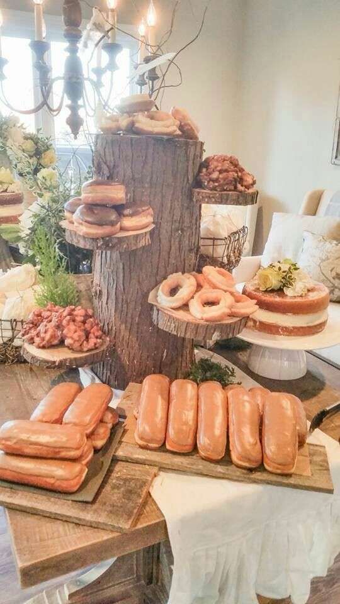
depth of the chocolate glazed donut @ (97, 221)
1.25 m
The wire basket @ (223, 250) vs the wooden serving tray @ (225, 468): is the first one nearer the camera?
nope
Find the difference in distance from the camera, the point at (276, 277) versus the rustic tree stump stand @ (148, 263).
0.22 m
